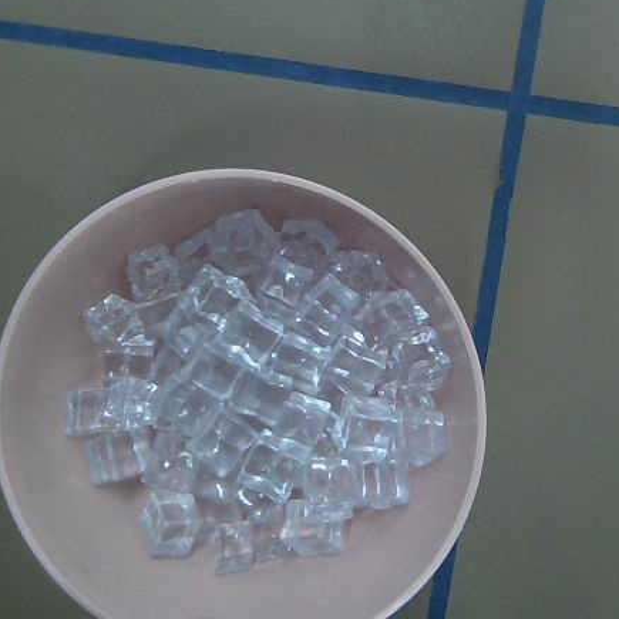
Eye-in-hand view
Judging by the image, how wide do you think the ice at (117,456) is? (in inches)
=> about 1.1 inches
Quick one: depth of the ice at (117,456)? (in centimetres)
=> about 31.2 centimetres
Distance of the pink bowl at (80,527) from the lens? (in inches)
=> about 11.6 inches
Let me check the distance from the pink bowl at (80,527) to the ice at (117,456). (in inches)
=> about 1.3 inches
